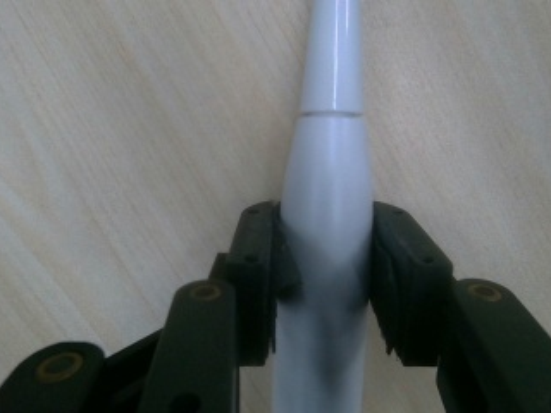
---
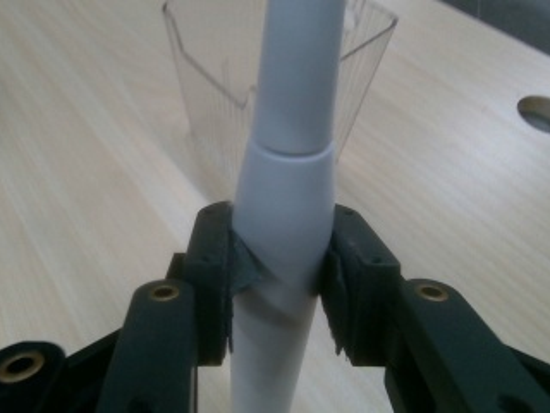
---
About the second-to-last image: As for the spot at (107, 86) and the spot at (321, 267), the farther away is the spot at (107, 86).
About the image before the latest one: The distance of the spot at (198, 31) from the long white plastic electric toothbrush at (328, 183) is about 0.061 meters.
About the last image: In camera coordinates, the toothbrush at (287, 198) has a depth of 0.080 meters.
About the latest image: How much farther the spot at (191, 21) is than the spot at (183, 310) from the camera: 0.179 meters.
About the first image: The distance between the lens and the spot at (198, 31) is 0.106 meters.
